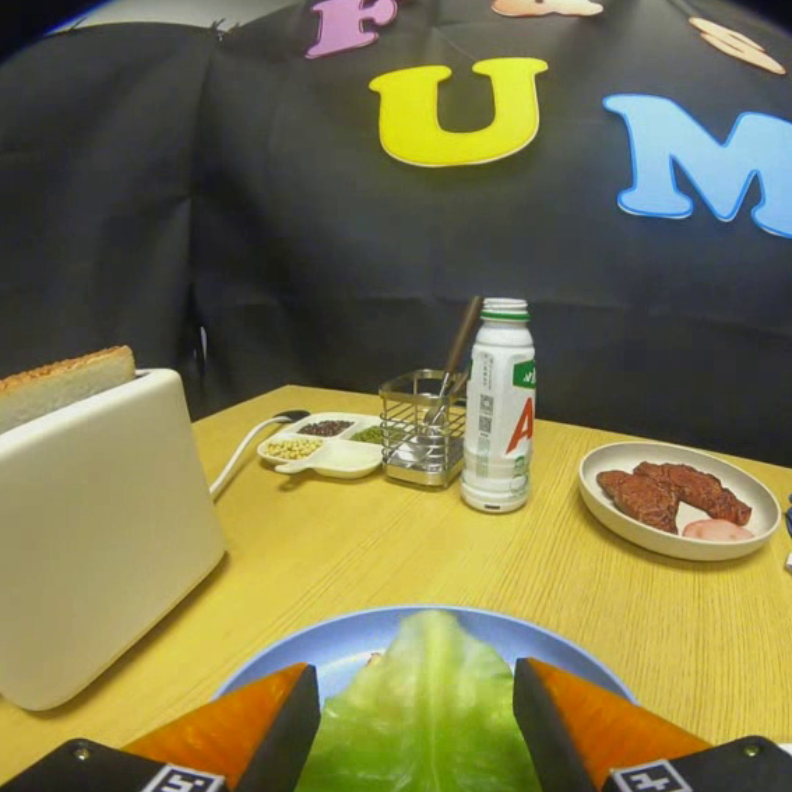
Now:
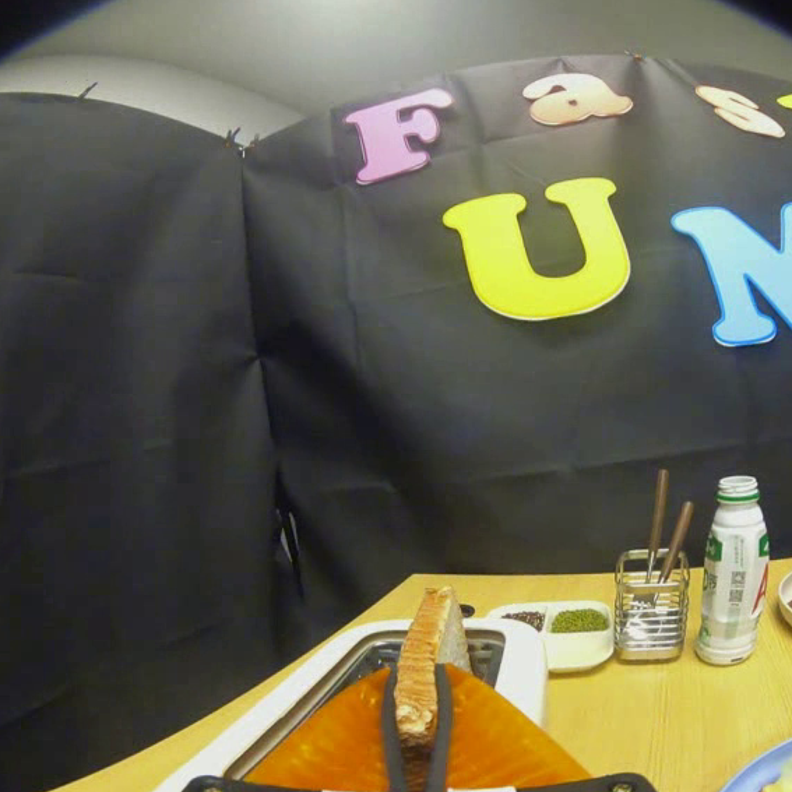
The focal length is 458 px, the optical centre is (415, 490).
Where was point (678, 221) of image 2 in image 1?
[610, 101]
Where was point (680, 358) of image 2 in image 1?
[575, 216]
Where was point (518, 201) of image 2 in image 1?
[444, 71]
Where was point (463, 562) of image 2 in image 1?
[330, 377]
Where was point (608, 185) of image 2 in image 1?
[540, 64]
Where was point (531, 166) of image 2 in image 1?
[472, 47]
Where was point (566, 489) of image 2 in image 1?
[429, 324]
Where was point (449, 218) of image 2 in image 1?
[375, 83]
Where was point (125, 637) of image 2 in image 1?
hidden
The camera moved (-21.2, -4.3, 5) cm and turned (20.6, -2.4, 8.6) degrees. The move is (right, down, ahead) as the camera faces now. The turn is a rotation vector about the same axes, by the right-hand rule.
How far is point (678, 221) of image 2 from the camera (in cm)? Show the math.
In image 1: (610, 101)
Lens distortion: too large to triangulate
Depth by eye: about 54.0 cm
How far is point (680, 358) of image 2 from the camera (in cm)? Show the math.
In image 1: (575, 216)
Lens distortion: too large to triangulate
Depth by eye: about 59.0 cm
